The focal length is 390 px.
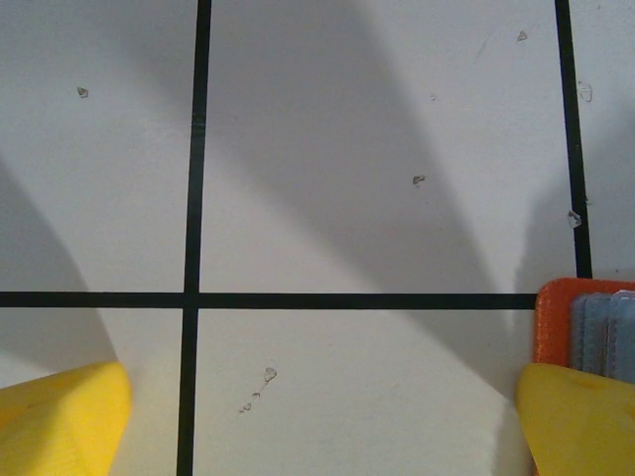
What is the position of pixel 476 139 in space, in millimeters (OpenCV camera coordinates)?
(43, -27, 103)

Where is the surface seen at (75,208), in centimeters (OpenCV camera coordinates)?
(-6.3, -0.8, 10.2)

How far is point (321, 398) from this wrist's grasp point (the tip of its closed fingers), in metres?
0.005

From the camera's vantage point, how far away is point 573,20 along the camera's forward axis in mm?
107

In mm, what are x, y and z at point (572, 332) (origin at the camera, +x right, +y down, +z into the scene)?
(63, 23, 95)

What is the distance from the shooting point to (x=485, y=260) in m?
0.099

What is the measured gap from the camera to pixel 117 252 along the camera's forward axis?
0.101 meters

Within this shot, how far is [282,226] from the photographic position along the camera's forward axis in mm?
101

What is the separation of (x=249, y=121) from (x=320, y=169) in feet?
0.076

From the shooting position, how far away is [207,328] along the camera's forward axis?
0.322 feet

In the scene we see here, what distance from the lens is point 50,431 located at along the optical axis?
6.8 centimetres

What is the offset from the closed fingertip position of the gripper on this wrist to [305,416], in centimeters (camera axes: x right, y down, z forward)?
(-0.4, 0.9, 0.1)

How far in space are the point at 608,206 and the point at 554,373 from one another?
1.89 inches

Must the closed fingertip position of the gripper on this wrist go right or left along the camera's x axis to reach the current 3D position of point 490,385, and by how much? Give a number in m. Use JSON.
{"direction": "right", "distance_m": 0.041}

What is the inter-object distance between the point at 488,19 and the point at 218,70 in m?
0.076

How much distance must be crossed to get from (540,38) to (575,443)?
10.1 cm

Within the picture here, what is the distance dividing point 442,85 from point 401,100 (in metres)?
0.012

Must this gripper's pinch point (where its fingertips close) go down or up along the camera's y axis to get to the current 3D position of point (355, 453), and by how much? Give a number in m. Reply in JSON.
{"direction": "down", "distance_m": 0.017}

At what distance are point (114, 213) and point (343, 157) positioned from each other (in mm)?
62

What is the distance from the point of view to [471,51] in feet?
0.350

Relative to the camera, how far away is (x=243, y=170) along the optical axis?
0.338ft

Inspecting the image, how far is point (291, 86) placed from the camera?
106mm
